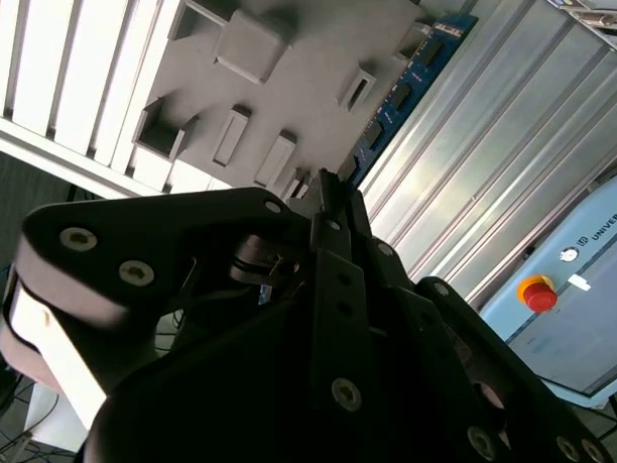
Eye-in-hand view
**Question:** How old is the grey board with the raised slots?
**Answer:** Can't tell from the photo.

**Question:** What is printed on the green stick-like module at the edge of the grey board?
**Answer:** That module is blue, not green.

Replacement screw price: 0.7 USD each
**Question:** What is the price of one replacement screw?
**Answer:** 0.7 USD

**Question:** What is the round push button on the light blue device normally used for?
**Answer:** It is normally used to stop a machine quickly in an emergency.

**Question:** Which is the more faraway one, the surface at x=569, y=311 or the point at pixel x=408, y=86? Reply in plain English.
**Answer:** The surface at x=569, y=311 is further away.

